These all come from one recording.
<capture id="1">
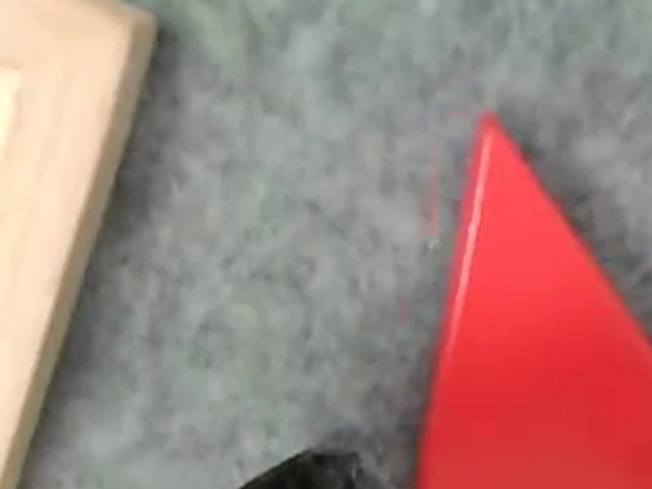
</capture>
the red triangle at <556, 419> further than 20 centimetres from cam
No

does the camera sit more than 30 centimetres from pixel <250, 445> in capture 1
No

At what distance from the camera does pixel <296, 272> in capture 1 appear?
11 centimetres

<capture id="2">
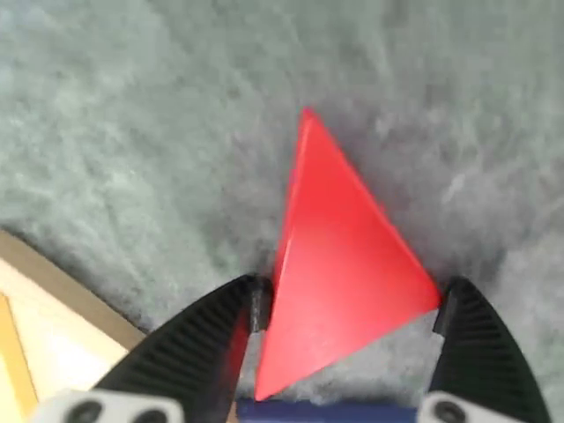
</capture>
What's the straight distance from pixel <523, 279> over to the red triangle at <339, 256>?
6 centimetres

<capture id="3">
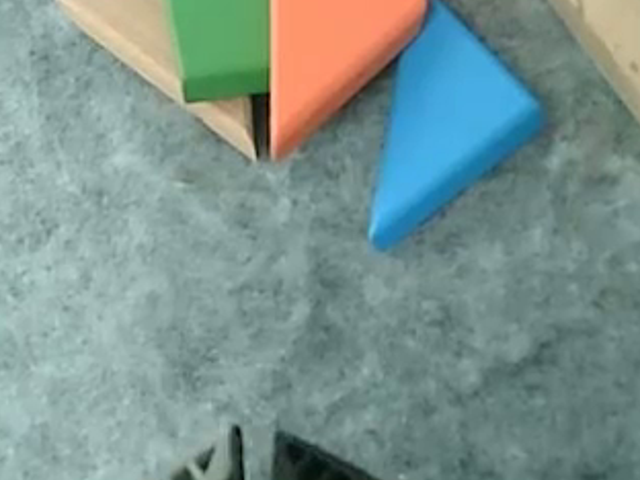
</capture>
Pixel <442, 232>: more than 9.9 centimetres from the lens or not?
Yes

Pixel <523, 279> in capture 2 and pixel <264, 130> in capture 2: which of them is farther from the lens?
Pixel <523, 279> in capture 2

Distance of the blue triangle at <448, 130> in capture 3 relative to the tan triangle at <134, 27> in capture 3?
5 centimetres

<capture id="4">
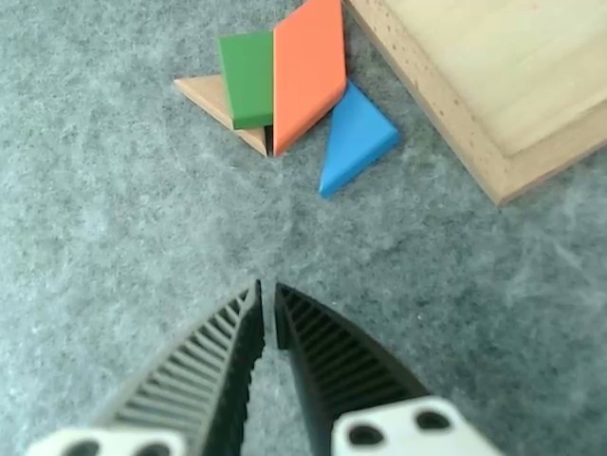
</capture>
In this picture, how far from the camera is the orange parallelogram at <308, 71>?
15 centimetres

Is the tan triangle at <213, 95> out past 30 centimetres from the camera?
No

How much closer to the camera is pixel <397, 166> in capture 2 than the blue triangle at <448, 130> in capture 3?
5 centimetres

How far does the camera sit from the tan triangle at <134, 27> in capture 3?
16 centimetres

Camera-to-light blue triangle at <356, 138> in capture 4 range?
14 centimetres

